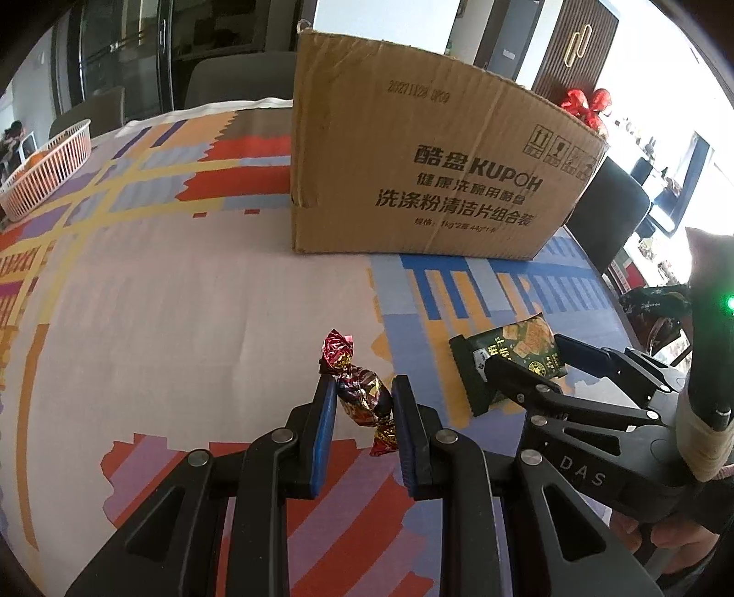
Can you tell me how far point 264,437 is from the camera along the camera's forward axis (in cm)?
7.4

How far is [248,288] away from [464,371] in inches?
5.78

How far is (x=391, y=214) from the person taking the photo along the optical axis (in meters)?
0.176

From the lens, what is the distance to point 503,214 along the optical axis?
185mm

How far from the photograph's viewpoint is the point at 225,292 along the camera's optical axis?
170 mm

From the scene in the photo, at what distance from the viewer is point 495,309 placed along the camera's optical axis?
0.666 ft

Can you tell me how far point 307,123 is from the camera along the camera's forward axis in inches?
4.49

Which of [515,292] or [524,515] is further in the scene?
[515,292]

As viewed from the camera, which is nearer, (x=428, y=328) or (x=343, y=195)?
(x=343, y=195)

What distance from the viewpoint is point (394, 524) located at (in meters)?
0.112

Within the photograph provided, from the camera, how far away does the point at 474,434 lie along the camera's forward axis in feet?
0.476

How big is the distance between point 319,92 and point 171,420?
182mm

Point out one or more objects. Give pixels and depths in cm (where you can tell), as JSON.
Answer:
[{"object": "foil-wrapped candy", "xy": [363, 395], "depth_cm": 10.8}, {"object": "pink basket", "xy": [50, 166]}]

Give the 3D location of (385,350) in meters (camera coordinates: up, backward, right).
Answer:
(-0.023, -0.167, 0.013)

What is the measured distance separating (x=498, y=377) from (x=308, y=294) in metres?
0.127

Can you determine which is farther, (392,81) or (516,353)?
(516,353)

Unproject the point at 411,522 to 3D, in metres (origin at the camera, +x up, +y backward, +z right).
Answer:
(-0.107, -0.113, 0.025)

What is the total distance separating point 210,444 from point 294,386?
0.187 ft
